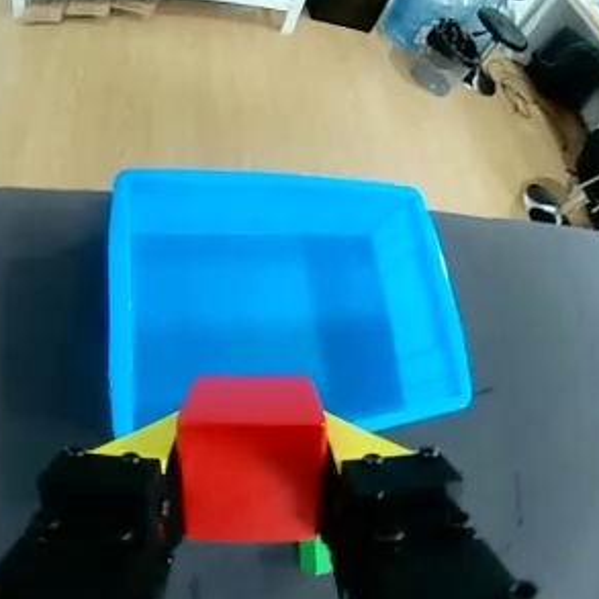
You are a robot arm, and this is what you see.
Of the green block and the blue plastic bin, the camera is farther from the blue plastic bin.
